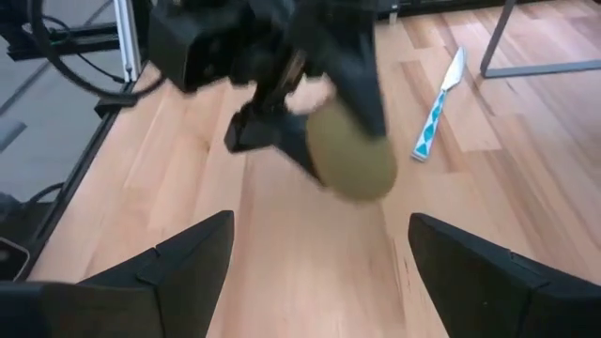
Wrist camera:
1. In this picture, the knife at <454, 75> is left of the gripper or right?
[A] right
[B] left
A
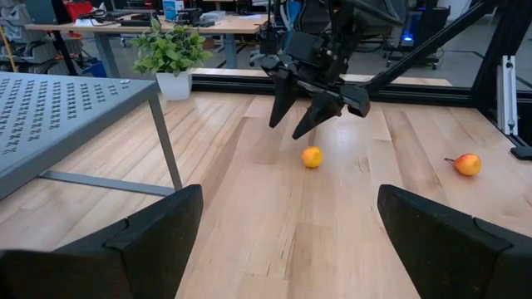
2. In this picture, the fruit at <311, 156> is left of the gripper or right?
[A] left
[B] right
B
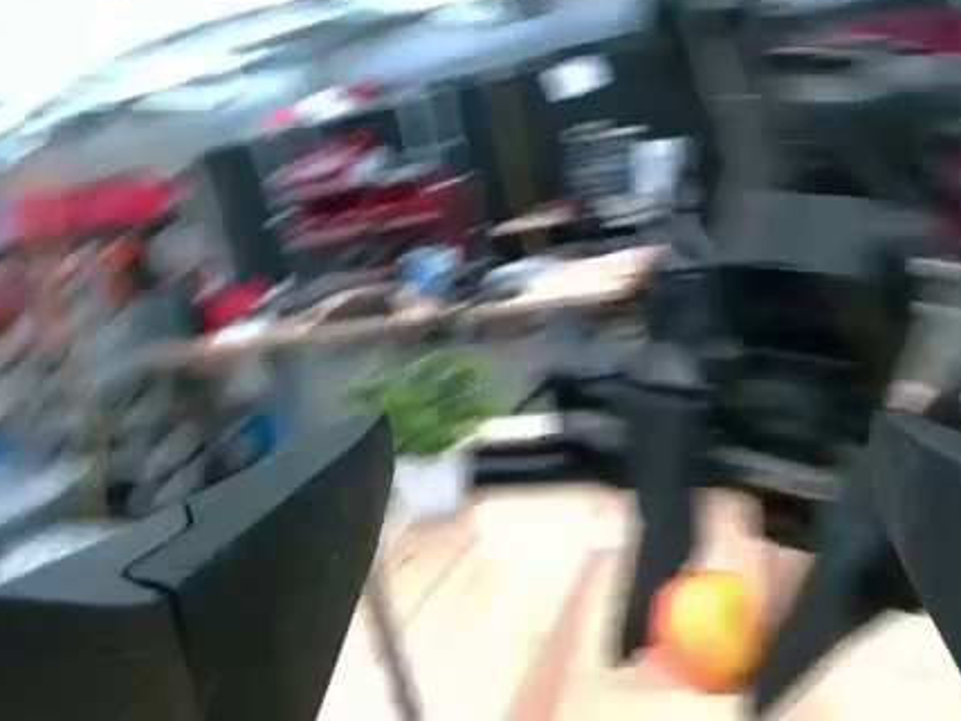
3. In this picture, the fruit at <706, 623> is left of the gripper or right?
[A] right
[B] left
A
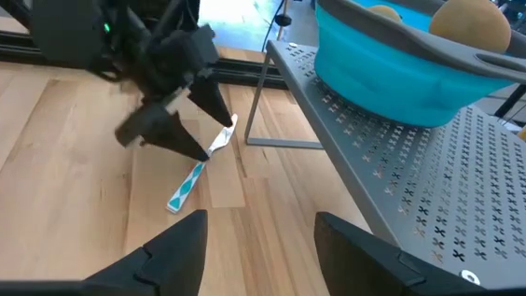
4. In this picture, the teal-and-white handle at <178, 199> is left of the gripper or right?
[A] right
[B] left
B
